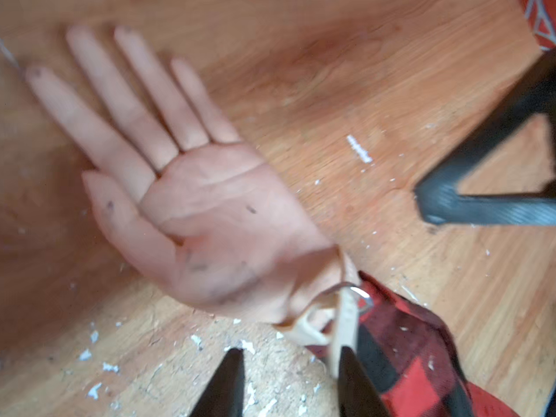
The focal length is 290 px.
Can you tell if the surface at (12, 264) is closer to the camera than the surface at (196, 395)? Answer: Yes.
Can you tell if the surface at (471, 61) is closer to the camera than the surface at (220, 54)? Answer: No.
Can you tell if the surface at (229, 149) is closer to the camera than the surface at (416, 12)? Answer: Yes.
